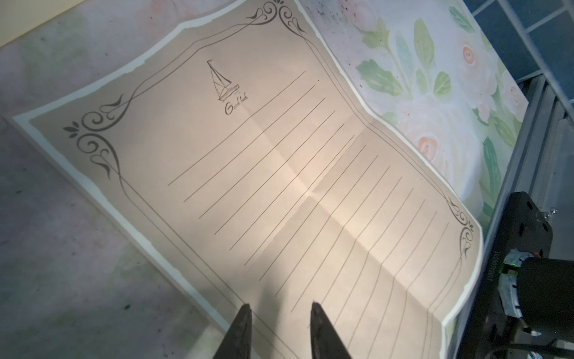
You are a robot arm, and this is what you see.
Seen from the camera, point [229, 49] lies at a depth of 139 millimeters.
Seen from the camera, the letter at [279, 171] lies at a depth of 139 millimeters.
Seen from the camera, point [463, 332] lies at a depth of 175 millimeters.
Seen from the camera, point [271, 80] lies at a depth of 146 millimeters.
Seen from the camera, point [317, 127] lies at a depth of 155 millimeters.
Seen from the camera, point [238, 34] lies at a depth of 142 millimeters.
